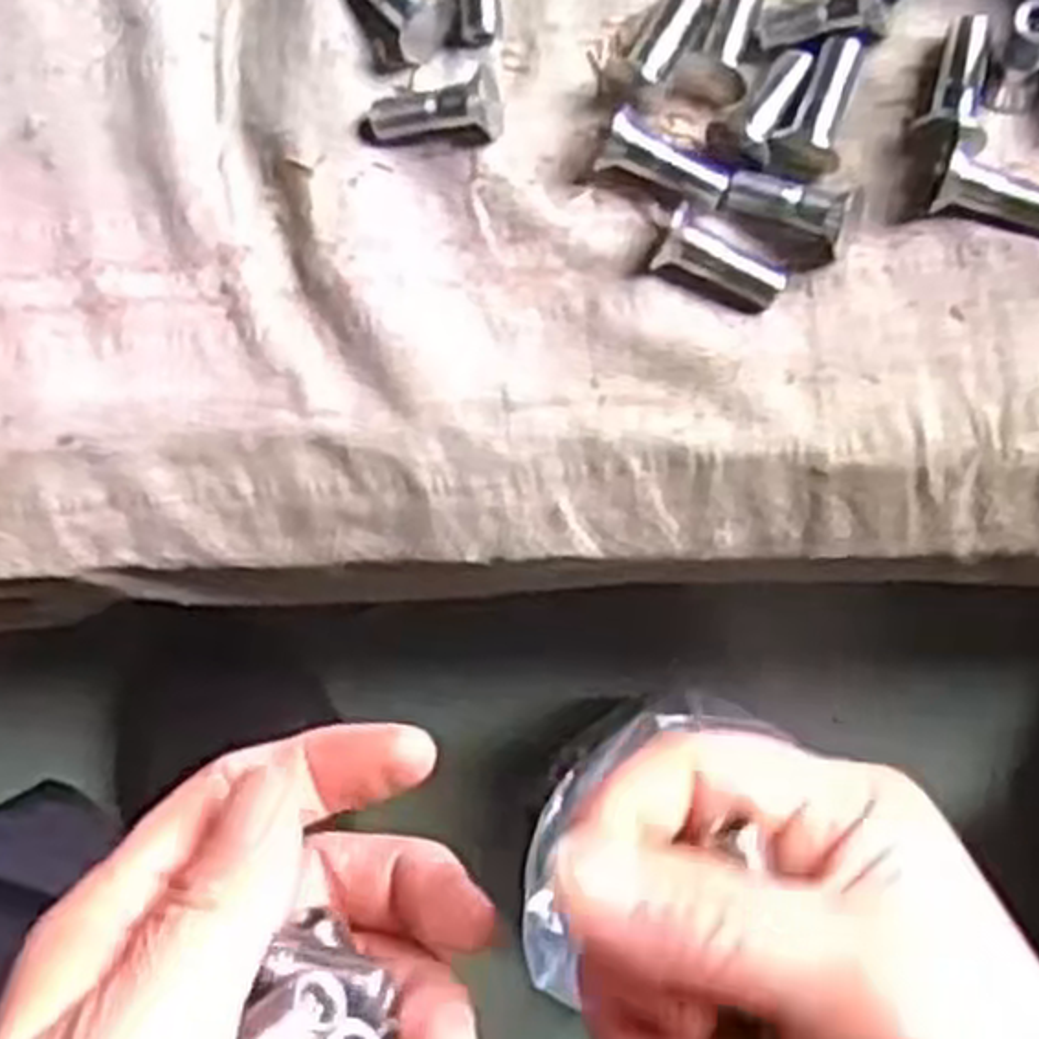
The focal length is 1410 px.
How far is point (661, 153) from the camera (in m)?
0.376
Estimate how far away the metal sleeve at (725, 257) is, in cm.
37.7
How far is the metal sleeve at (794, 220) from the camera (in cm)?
37.7
